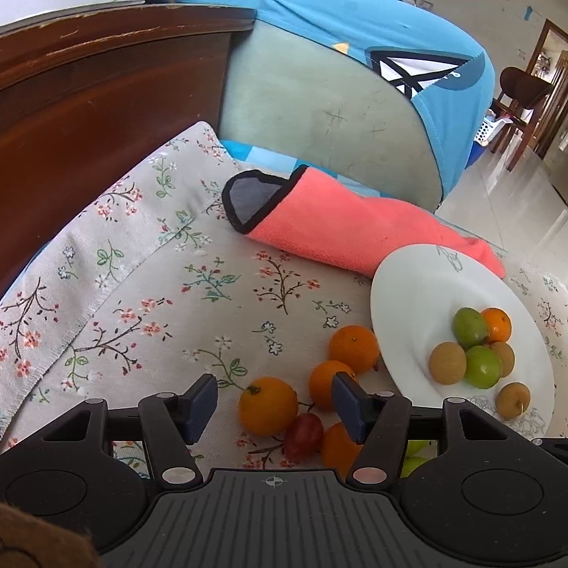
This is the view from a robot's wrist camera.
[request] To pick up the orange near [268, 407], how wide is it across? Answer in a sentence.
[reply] The real width of the orange near [268, 407] is roughly 0.03 m.
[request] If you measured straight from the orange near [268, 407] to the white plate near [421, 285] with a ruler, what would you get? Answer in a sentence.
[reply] As the crow flies, the orange near [268, 407] to the white plate near [421, 285] is 0.18 m.
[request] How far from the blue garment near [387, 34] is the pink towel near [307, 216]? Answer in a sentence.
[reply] From the pink towel near [307, 216] to the blue garment near [387, 34] it is 0.24 m.
